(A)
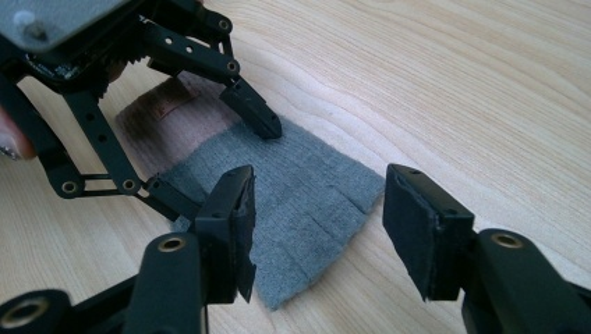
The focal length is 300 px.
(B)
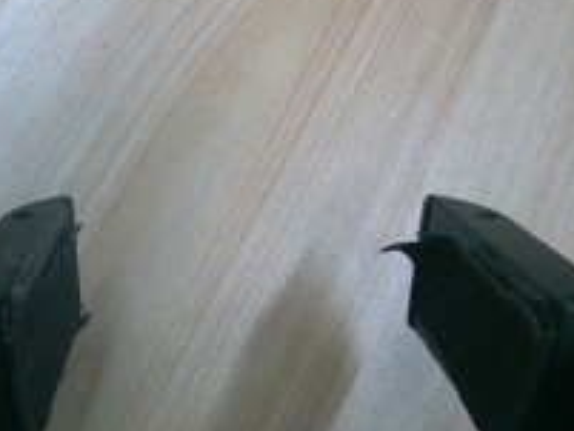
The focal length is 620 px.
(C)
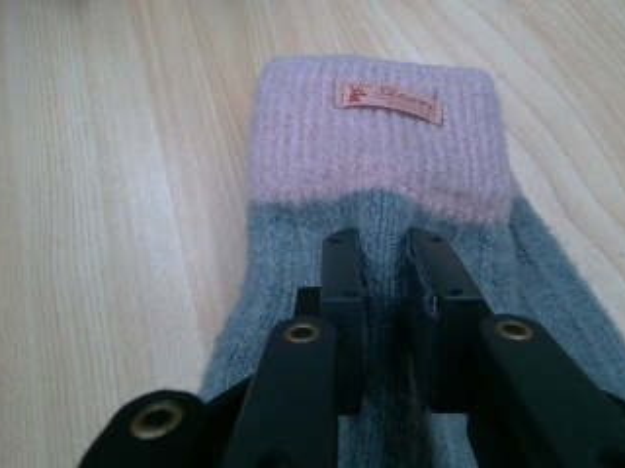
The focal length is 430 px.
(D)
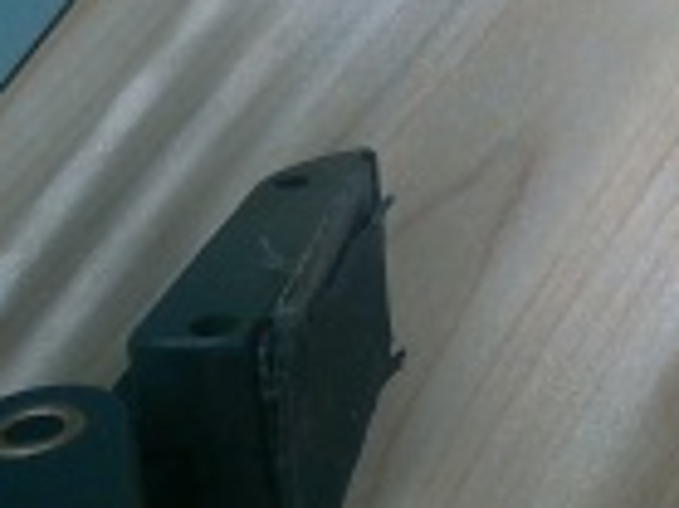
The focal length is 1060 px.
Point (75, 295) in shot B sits 4.0 inches from the camera.
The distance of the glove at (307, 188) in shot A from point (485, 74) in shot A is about 5.7 inches.
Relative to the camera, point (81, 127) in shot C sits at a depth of 7.6 inches.
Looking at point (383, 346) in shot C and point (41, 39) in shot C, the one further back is point (41, 39) in shot C.
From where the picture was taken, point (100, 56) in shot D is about 5.0 inches away.
